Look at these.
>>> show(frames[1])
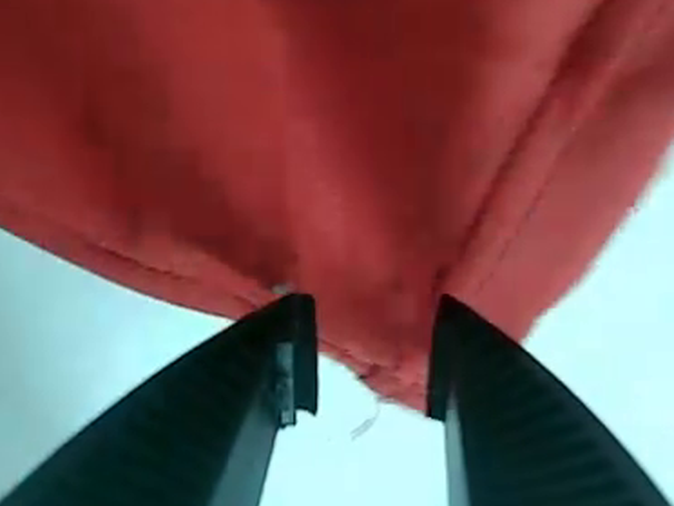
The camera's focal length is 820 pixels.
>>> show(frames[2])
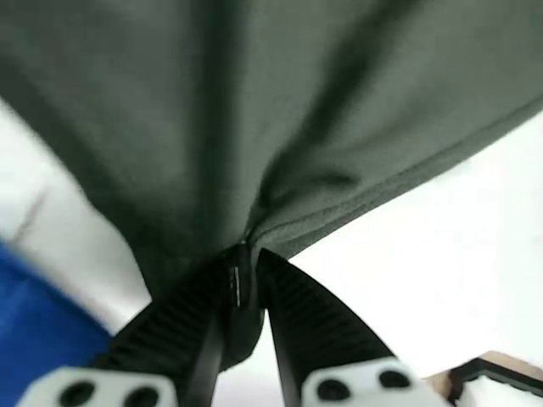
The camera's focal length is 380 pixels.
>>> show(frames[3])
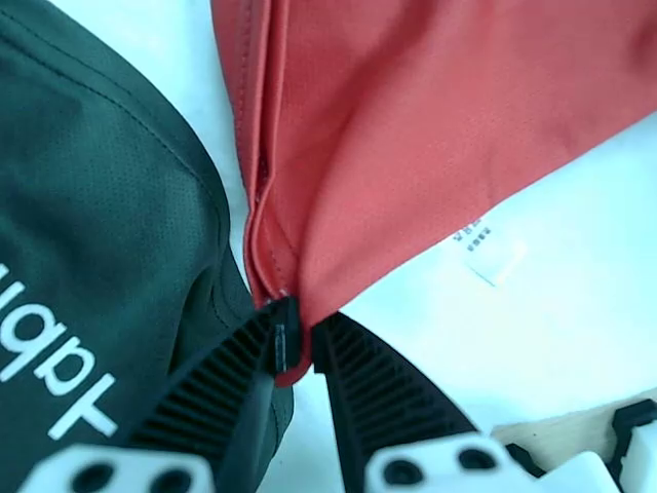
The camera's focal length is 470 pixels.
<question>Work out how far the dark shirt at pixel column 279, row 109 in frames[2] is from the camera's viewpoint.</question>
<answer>around 10.8 cm</answer>
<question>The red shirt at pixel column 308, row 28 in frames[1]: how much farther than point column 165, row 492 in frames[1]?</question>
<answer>around 5.7 cm</answer>
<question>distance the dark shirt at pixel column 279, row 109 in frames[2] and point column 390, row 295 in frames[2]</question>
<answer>around 8.9 cm</answer>
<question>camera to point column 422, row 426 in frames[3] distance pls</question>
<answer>around 8.4 cm</answer>
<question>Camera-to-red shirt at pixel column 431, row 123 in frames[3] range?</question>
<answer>around 13.7 cm</answer>
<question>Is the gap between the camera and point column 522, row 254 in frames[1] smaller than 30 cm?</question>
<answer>yes</answer>
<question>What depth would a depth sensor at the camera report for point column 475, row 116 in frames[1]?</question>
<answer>around 14.9 cm</answer>
